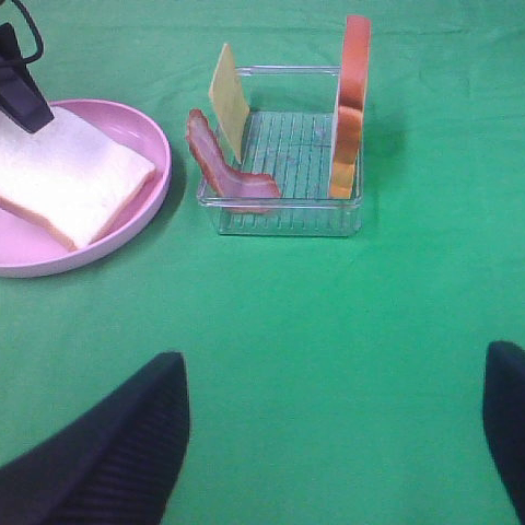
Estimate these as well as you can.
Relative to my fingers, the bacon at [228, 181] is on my left.
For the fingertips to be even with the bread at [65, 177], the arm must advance 14.7 in.
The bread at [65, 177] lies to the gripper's left.
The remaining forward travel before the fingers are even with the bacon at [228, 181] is 14.9 in.
